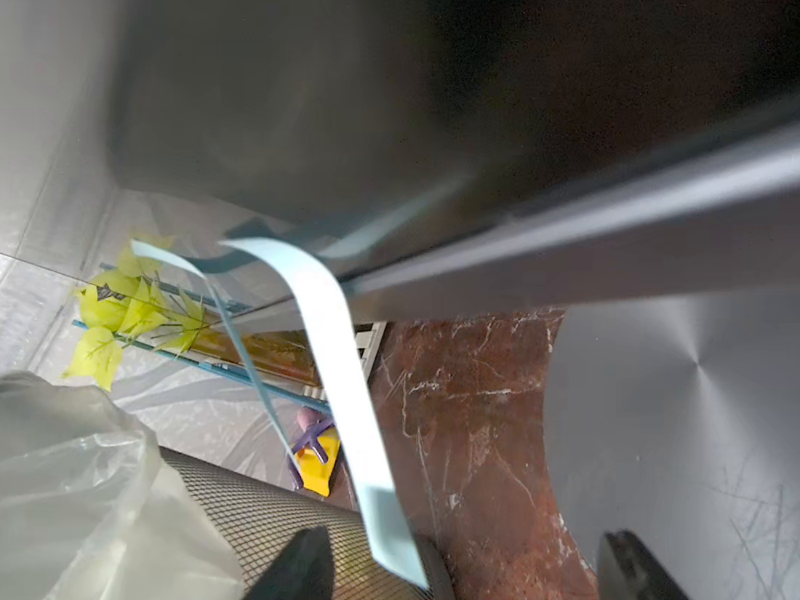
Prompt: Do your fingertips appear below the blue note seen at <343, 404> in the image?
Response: yes

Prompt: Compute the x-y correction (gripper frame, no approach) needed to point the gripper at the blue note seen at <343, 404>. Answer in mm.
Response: 23 millimetres to the left; 24 millimetres up

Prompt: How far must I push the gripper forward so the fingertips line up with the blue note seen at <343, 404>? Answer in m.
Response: 0.011 metres

